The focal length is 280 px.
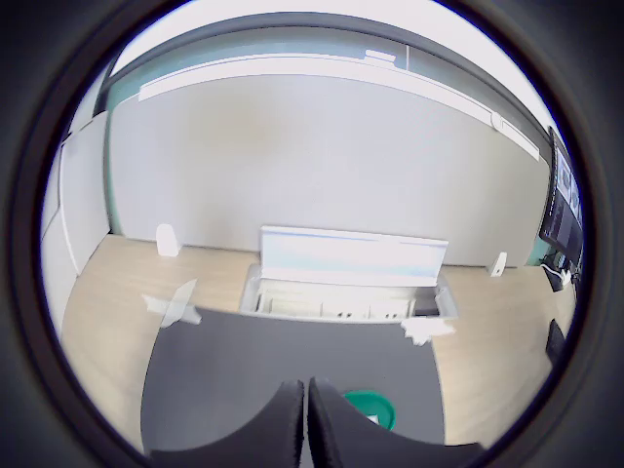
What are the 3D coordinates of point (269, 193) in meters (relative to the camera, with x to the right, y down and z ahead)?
(-0.064, -0.069, 0.388)

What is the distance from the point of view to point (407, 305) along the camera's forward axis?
0.424 meters

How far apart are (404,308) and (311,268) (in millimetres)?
166

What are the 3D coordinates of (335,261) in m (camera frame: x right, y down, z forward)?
(0.033, 0.032, 0.441)

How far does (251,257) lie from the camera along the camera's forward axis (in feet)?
1.521

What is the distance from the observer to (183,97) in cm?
28.7

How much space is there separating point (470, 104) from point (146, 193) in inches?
21.74

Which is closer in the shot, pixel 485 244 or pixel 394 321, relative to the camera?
pixel 394 321

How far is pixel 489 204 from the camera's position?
14.93 inches

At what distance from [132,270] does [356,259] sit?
410 millimetres

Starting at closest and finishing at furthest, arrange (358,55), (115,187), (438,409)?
(438,409) → (358,55) → (115,187)

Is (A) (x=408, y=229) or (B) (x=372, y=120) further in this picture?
(A) (x=408, y=229)

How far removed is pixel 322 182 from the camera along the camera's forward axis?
1.237 ft

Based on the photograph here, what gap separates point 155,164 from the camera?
351 millimetres

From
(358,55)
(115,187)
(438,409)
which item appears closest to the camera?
(438,409)

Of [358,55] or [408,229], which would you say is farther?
[408,229]

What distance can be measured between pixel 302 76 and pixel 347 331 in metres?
0.340

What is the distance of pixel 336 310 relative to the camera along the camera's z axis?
412 mm

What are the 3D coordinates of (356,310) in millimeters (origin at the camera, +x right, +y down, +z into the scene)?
(63, 105, 412)

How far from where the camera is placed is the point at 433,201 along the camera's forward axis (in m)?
0.387

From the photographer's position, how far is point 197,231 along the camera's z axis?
0.429 m

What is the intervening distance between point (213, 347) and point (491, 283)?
523mm

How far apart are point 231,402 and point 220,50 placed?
19.40 inches
